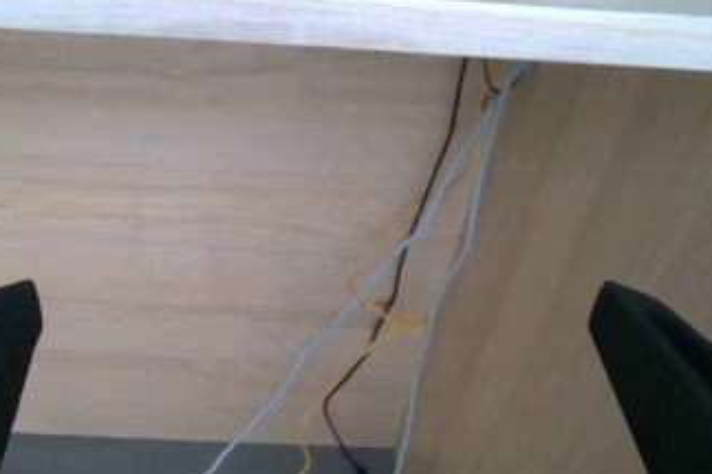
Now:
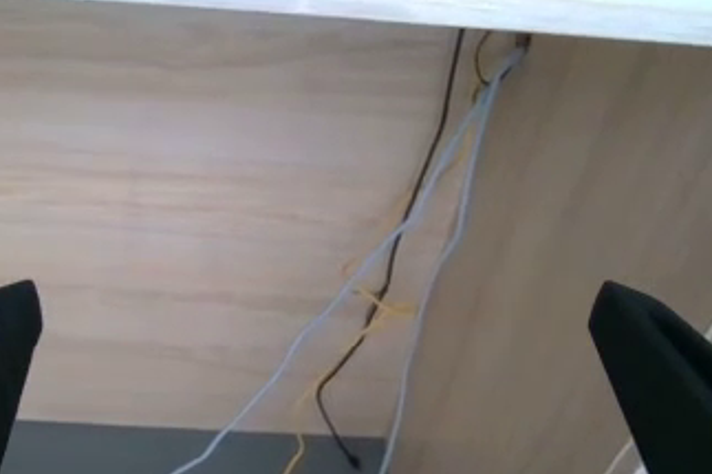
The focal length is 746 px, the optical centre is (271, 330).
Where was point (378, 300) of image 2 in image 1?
[384, 313]
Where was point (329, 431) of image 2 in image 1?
[336, 442]
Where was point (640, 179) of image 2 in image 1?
[662, 197]
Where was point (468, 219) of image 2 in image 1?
[478, 229]
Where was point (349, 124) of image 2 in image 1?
[354, 133]
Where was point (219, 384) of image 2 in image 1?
[223, 397]
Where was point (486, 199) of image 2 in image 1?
[496, 210]
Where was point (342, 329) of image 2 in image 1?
[350, 341]
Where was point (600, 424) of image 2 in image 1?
[621, 454]
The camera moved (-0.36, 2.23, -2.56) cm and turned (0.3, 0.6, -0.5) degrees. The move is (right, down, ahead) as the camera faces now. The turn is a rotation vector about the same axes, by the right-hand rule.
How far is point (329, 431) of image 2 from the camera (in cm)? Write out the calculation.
In image 1: (336, 442)
Lens distortion: small
Corrected for the turn = (336, 442) rotated by (-0.3, -0.6, 0.5) degrees = (327, 446)
Disparity in y = 446 - 431 = 15 px
Pixels from centre = 446 - 330 = 116 px
Depth = (focal length * move down - pixels from centre * move ahead) / disparity = (746 * 2.23 - 116 * (-2.56)) / 15 = (1663.58 - (-296.96)) / 15 = 1960.54 / 15 = 130.7 cm
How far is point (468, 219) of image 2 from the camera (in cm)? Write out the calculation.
In image 1: (478, 229)
Lens distortion: small
Corrected for the turn = (478, 229) rotated by (-0.3, -0.6, 0.5) degrees = (470, 235)
Disparity in y = 235 - 219 = 16 px
Pixels from centre = 235 - 330 = -95 px
Depth = (focal length * move down - pixels from centre * move ahead) / disparity = (746 * 2.23 - (-95) * (-2.56)) / 16 = (1663.58 - 243.2) / 16 = 1420.38 / 16 = 88.8 cm
